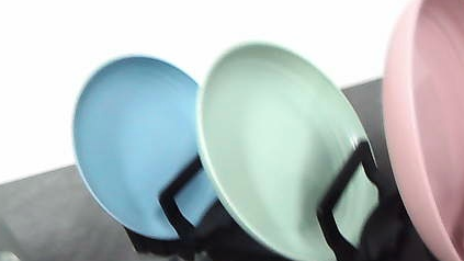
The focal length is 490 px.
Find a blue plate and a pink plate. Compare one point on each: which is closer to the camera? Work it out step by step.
Blue plate: at (135, 133), depth ≈ 54.0 cm
Pink plate: at (449, 124), depth ≈ 37.2 cm
Comparison: 37.2 < 54.0
Closer: pink plate
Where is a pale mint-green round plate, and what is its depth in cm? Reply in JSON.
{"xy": [279, 132], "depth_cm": 45.4}
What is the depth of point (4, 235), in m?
0.43
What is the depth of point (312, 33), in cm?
71.2
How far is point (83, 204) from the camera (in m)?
0.71
